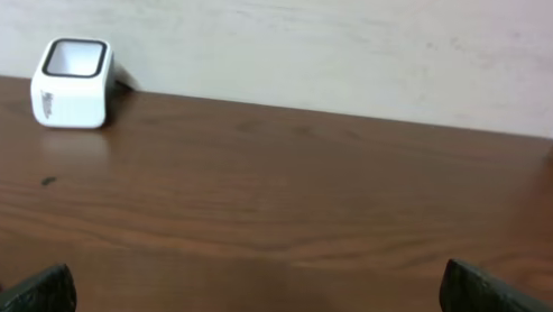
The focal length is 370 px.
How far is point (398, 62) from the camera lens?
589 millimetres

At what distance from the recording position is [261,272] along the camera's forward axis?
0.307 metres

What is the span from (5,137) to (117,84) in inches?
8.03

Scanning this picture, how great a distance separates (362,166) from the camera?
1.598ft

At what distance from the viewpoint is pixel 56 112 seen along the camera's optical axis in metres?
0.440

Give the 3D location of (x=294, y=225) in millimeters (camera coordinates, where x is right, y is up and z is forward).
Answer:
(17, -69, 365)

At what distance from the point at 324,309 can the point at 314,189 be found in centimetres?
16.2

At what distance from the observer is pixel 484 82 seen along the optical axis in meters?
0.613

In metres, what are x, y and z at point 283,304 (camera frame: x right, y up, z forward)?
(0.005, -0.116, 0.283)

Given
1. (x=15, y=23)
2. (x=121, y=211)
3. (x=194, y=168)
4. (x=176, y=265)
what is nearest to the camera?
(x=176, y=265)

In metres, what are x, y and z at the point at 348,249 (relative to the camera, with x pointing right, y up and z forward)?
(0.067, -0.089, 0.348)

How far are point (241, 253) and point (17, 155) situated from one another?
11.23 inches

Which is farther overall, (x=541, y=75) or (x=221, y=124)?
(x=541, y=75)

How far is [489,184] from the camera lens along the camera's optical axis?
0.498m

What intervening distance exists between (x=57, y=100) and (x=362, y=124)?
447 millimetres

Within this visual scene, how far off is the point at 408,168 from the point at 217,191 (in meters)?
0.266

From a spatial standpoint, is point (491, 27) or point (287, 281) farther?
point (491, 27)

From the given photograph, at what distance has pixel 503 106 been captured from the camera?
2.085ft

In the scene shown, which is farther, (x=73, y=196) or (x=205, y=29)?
(x=205, y=29)

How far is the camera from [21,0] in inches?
20.25

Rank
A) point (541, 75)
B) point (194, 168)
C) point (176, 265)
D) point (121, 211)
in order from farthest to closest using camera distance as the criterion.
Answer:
point (541, 75), point (194, 168), point (121, 211), point (176, 265)

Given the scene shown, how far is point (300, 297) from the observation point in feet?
0.955

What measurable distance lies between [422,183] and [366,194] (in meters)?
0.090
